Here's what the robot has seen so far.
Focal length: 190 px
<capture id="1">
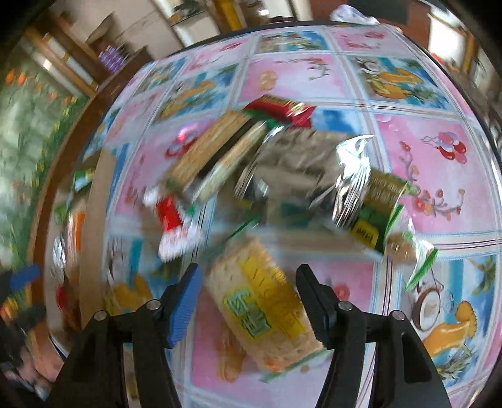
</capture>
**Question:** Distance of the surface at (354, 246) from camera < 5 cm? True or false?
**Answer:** False.

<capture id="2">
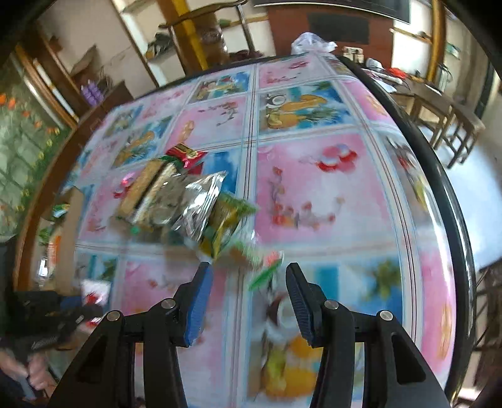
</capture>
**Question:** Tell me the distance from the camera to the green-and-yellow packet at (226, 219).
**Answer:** About 15.5 cm.

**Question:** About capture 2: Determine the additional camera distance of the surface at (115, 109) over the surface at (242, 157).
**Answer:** About 24.5 cm.

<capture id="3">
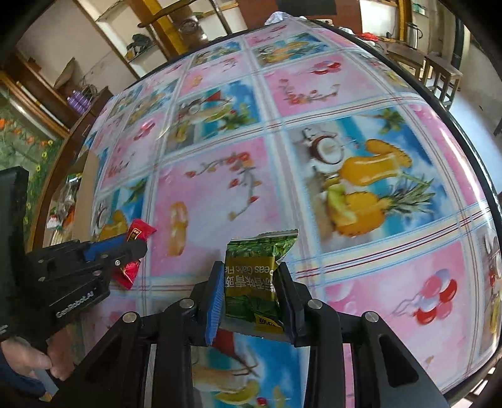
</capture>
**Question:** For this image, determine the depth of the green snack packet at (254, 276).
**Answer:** About 10.1 cm.

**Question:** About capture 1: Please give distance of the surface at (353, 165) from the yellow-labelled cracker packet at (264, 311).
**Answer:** About 10.2 cm.

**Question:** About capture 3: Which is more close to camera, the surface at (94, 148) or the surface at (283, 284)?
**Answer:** The surface at (283, 284).

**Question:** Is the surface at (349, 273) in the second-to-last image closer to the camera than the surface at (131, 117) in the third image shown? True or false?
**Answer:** True.

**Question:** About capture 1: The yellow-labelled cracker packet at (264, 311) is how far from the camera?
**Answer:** About 10.2 cm.

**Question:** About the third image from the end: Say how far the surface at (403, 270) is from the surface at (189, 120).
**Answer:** About 27.1 cm.

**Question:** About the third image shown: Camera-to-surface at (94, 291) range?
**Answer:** About 8.5 cm.

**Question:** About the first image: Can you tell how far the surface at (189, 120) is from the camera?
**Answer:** About 21.6 cm.

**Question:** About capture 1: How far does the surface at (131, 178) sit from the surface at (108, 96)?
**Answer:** About 130.1 cm.

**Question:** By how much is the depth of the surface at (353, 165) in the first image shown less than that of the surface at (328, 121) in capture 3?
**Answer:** 6.2 cm.

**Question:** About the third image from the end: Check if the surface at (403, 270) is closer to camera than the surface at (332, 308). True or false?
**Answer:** False.

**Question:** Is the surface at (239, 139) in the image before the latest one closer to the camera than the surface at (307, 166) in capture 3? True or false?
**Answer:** False.

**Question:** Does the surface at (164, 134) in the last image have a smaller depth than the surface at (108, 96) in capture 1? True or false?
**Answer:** True.

